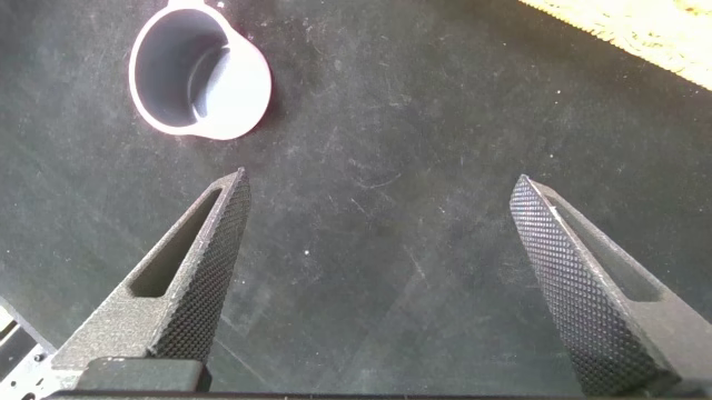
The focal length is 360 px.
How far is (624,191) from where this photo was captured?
219 millimetres

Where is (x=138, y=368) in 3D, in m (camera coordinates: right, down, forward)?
(-0.041, 0.031, 0.068)

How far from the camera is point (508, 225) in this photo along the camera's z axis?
0.24 meters

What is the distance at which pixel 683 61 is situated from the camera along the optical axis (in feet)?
0.65

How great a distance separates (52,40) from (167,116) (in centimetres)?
18.6

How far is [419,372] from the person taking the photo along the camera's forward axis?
0.26m

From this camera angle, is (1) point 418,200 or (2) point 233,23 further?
(2) point 233,23

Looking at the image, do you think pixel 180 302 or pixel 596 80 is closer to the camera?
pixel 180 302

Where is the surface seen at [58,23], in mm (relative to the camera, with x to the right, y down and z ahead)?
(-279, -170, 337)

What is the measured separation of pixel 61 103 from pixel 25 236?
140mm

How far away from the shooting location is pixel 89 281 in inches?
13.37

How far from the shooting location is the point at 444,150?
0.813 ft

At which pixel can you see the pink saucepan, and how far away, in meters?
(200,81), 0.299 meters

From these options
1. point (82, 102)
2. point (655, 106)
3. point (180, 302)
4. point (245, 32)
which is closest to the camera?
point (180, 302)

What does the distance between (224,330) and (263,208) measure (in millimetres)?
110

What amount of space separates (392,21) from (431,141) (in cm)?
9.0

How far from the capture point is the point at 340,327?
273 millimetres

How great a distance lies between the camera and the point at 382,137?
26.0cm
